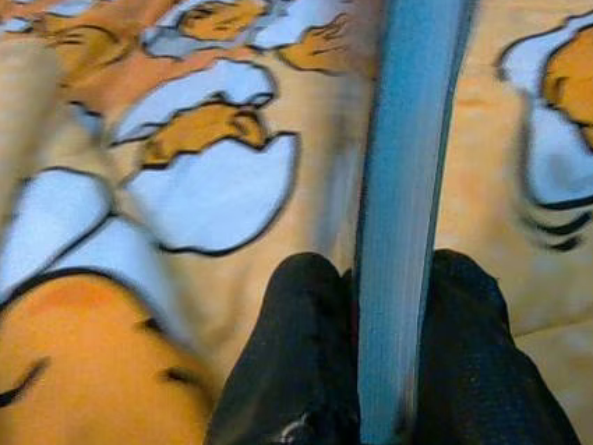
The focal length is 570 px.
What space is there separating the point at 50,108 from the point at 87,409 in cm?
26.2

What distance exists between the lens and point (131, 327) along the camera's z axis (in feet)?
0.771

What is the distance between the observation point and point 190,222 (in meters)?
0.346

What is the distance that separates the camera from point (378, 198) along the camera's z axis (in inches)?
2.58

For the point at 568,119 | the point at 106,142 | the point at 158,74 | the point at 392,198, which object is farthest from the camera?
the point at 158,74

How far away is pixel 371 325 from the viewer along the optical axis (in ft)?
0.220

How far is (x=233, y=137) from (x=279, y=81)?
3.00 inches

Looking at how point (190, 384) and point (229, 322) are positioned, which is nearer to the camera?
point (190, 384)

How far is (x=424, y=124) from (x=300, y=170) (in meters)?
0.300

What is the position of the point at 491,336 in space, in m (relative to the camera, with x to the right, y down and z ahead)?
(0.023, 0.013, 0.065)

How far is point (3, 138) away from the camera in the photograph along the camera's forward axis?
13.53 inches

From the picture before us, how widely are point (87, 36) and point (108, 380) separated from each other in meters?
0.498

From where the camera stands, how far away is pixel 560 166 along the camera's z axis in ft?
1.020

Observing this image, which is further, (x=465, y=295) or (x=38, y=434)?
(x=38, y=434)

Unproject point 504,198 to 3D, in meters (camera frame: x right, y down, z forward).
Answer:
(0.114, -0.013, 0.303)

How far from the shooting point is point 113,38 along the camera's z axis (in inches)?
24.79

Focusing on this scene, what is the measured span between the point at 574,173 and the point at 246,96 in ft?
0.821

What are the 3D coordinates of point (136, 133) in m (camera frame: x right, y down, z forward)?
(-0.124, -0.069, 0.443)

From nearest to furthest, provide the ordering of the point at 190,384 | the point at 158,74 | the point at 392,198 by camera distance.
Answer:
1. the point at 392,198
2. the point at 190,384
3. the point at 158,74

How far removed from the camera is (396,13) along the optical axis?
62mm

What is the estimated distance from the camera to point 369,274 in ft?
0.220

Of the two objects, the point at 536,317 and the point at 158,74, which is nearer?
the point at 536,317

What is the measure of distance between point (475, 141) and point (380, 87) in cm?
29.8
